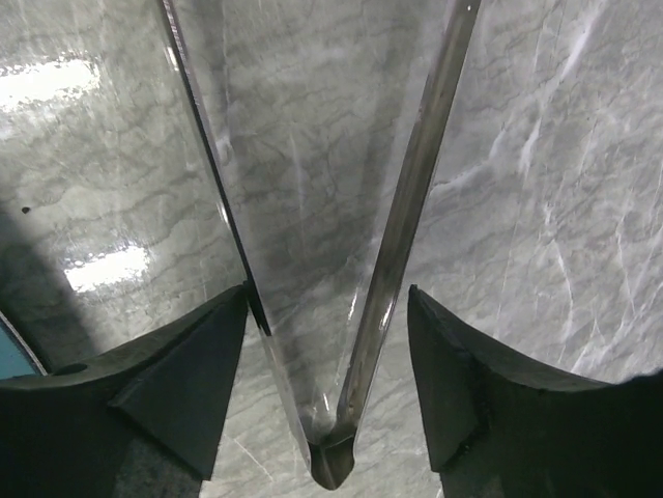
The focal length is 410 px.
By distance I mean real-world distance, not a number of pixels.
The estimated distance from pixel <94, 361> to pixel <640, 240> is 24cm.
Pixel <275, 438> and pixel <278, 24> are 17cm apart.
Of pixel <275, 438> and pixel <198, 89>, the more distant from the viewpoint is pixel <275, 438>.
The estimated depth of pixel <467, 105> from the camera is 15cm.
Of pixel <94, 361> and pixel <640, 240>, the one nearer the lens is pixel <94, 361>.
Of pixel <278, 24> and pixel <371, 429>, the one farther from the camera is pixel <371, 429>.
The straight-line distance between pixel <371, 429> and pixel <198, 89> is 17cm.
